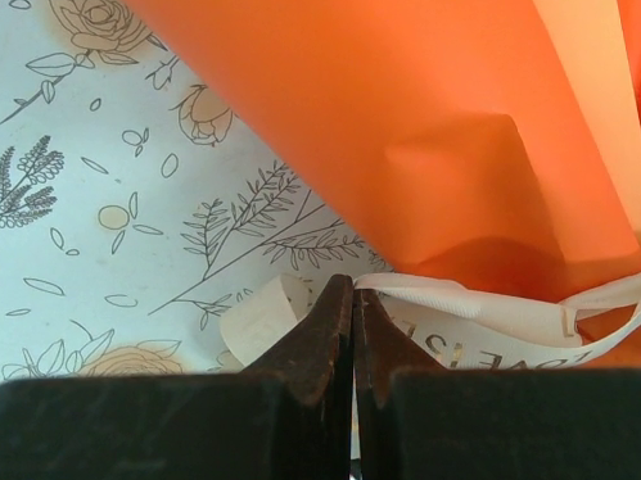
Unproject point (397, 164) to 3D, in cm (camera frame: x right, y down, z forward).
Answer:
(2.0, -2.0, 13.0)

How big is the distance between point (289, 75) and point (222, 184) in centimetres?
6.2

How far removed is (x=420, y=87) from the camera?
116 millimetres

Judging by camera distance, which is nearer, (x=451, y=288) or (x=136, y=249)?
(x=451, y=288)

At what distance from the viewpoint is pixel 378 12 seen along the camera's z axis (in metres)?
0.11

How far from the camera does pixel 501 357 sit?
0.15 metres

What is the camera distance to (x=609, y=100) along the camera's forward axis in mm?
118

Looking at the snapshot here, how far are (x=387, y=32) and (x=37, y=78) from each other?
0.324ft

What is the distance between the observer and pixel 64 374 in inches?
7.68

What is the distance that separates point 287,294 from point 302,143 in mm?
68

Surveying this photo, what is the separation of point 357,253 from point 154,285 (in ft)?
0.25

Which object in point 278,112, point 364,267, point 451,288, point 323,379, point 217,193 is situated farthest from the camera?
point 364,267

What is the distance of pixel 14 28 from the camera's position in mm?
134

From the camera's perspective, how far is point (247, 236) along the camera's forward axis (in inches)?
7.21

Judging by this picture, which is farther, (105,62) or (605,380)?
(105,62)

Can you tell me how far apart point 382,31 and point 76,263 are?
12.7 centimetres

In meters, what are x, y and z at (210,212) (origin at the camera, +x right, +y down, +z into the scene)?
(-0.038, -0.010, 0.175)

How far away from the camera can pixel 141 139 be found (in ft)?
0.51

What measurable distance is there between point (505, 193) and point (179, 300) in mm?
122

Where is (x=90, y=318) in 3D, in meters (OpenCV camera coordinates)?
(-0.082, 0.028, 0.185)

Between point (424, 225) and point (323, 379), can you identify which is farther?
point (424, 225)

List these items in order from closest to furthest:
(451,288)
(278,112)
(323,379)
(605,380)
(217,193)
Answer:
(605,380)
(323,379)
(278,112)
(451,288)
(217,193)

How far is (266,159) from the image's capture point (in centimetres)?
17.0
